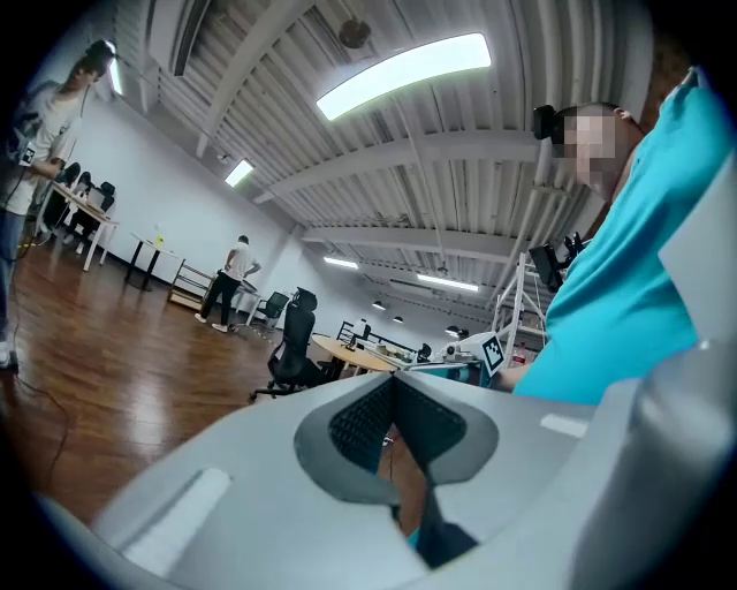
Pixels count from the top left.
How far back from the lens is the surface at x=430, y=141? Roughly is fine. 160 cm.
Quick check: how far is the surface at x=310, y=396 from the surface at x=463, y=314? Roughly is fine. 582 cm.
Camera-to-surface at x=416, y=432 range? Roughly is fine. 8 cm.
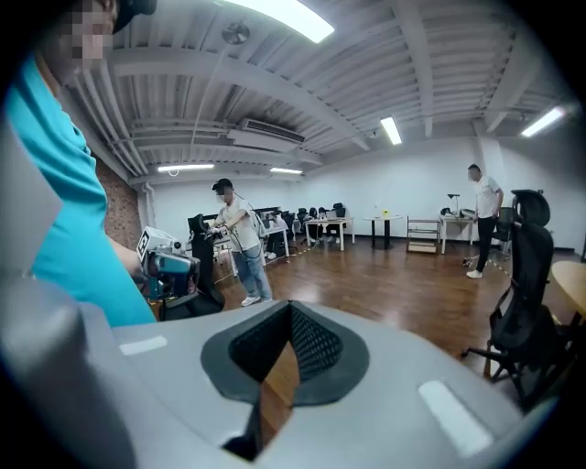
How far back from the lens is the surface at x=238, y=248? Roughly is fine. 159 cm.
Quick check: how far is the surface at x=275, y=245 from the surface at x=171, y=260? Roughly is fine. 348 cm.
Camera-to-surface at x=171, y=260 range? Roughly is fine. 19 cm.
